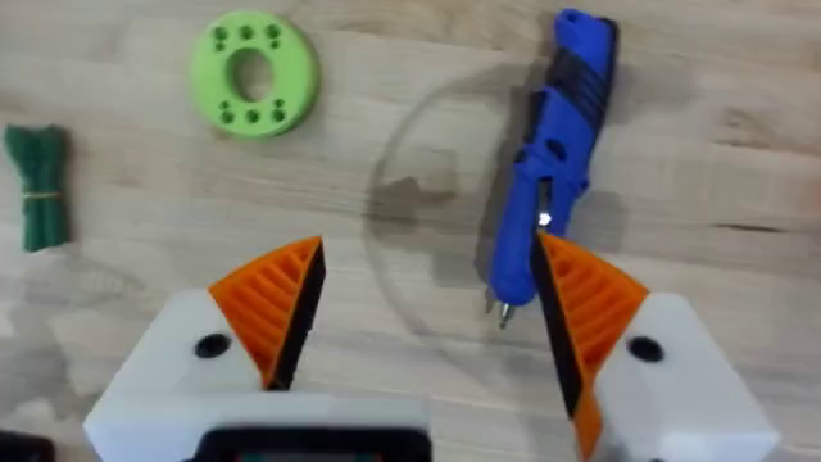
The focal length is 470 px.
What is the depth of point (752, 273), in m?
0.357
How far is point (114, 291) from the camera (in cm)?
40.0
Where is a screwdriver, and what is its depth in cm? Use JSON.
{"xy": [562, 128], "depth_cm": 30.9}
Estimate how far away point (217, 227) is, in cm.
38.2
